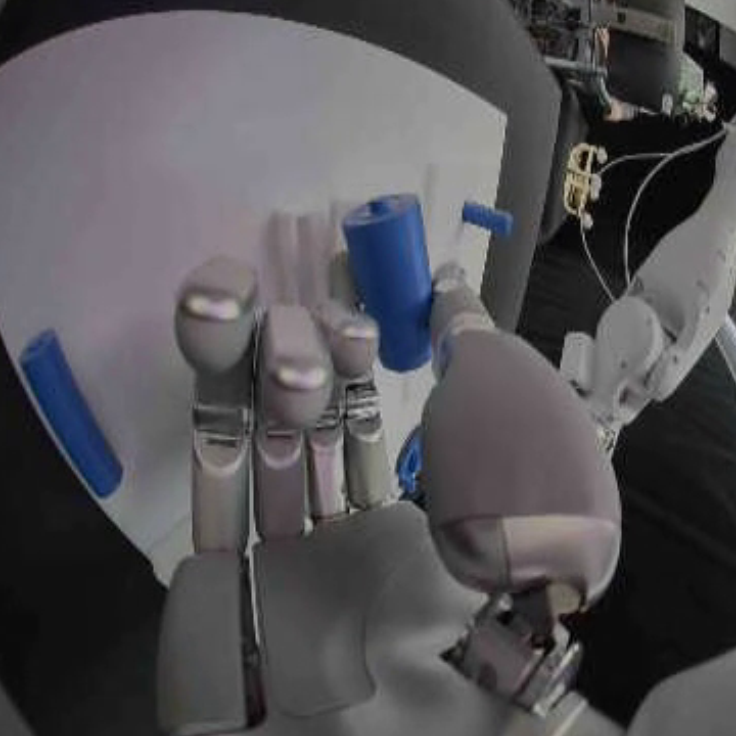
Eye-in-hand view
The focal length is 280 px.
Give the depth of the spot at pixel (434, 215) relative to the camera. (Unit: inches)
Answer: roughly 7.2 in
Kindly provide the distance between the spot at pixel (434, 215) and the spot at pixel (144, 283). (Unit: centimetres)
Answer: roughly 17.7 cm
